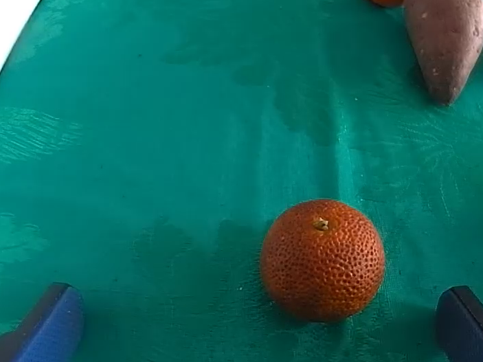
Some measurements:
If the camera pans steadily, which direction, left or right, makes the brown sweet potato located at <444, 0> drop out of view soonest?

Left

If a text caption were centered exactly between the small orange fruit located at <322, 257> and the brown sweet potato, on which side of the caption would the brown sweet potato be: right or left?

Right

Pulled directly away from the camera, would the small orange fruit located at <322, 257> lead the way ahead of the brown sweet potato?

No

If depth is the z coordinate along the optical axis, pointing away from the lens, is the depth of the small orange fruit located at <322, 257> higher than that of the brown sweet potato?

No

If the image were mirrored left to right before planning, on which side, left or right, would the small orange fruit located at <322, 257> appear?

Left

